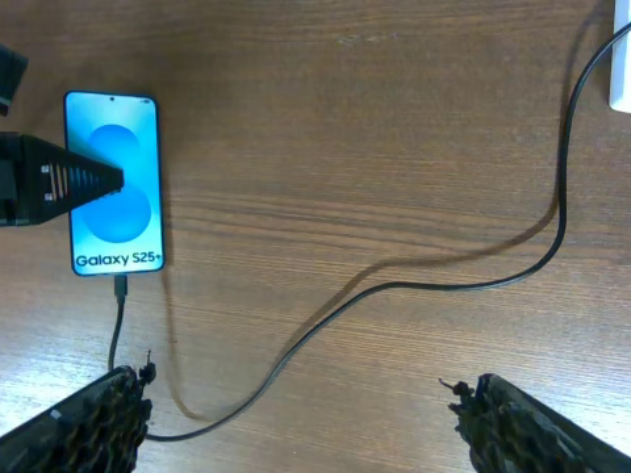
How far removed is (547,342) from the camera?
1.056ft

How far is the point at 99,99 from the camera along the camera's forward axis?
37.7cm

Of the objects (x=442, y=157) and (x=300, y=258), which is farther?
(x=300, y=258)

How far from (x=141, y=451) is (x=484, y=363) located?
0.325 metres

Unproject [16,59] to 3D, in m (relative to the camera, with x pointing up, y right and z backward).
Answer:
(0.132, -0.222, -0.311)

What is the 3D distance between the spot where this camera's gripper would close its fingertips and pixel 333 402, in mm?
286

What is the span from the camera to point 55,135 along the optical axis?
42.7 cm

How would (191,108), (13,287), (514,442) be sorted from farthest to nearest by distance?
1. (13,287)
2. (191,108)
3. (514,442)

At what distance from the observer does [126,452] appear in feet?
0.283

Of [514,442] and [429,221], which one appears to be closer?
[514,442]

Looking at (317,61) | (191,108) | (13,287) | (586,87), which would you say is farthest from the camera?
(13,287)

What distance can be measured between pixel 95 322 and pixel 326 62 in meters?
0.329

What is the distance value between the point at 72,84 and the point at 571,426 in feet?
1.606

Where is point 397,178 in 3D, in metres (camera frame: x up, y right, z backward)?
(0.047, 0.066, -0.347)

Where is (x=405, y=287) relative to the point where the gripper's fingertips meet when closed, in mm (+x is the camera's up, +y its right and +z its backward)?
(-6, 74, -251)

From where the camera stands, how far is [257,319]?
0.376m

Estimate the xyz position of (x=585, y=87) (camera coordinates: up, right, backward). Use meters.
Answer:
(0.110, 0.199, -0.315)

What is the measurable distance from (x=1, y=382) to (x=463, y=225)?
1.603 feet

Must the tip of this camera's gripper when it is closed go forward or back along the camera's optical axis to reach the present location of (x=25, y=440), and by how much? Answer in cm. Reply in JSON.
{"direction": "back", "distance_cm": 3.4}

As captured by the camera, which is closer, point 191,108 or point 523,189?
point 523,189

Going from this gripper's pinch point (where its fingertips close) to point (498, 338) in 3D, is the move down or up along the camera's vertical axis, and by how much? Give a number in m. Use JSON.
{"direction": "down", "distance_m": 0.044}

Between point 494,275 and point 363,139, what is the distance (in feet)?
0.490

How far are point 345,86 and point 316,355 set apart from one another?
0.750ft

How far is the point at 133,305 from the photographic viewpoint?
40.6 centimetres

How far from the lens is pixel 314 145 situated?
0.363 m

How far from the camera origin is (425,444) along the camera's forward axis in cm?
34.3

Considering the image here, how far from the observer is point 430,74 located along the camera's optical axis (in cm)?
34.1
